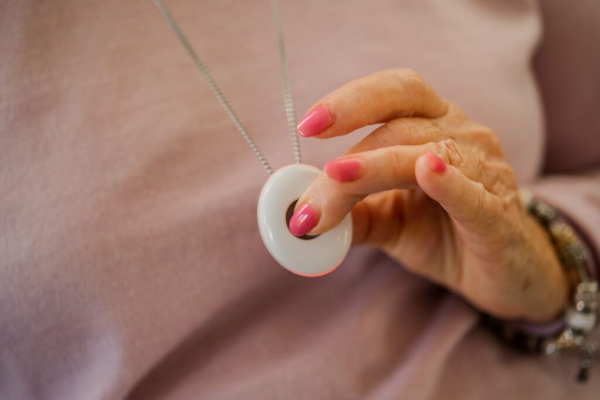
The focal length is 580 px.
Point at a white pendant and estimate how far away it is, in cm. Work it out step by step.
Location: (279, 231)
Edges: (272, 174), (324, 274)
Span in pixels = sqrt((324 - 272)^2 + (274 - 174)^2) = 113 px
Actual span ≈ 4.0 cm
Depth = focal length * actual span / span in pixels = 580 * 4.0 / 113 = 20.5 cm
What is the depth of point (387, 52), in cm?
30.1
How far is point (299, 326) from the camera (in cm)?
26.7
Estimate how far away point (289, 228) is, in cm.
20.6
